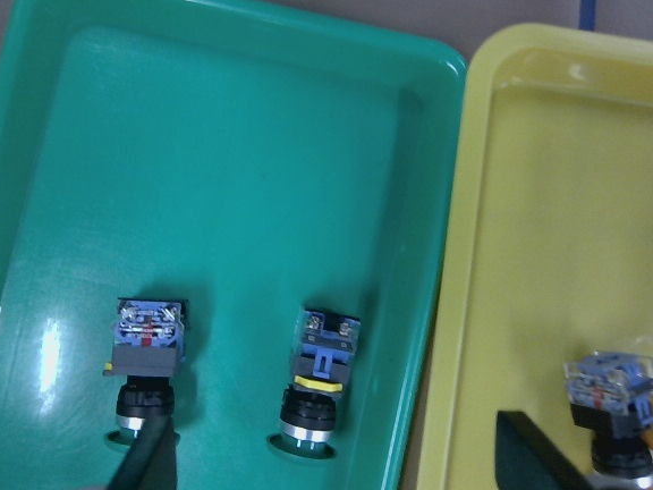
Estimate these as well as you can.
- Shift the hand to face the green tray seen at (x=240, y=157): how much over and up or down? Roughly is fine.
- Left 2 in and up 3 in.
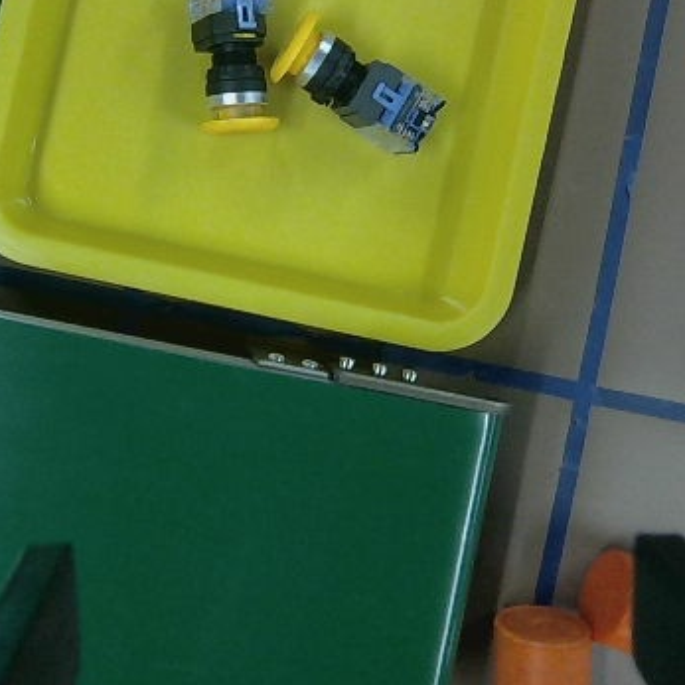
- Shift the hand to face the orange cylinder seen at (x=541, y=644): how much over and up or down? Roughly is fine.
- Right 4 in and down 7 in.
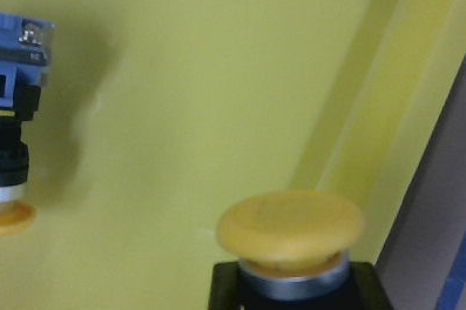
- Shift the hand to face the yellow button seen at (x=288, y=231): how much over and up or down? Roughly is fine.
- Left 0 in and up 1 in.
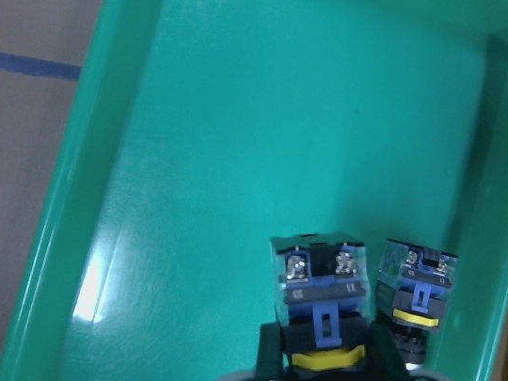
- Shift the hand to face the green tray seen at (x=255, y=104): how much over and up or down? Roughly is fine.
- Left 1 in and up 4 in.
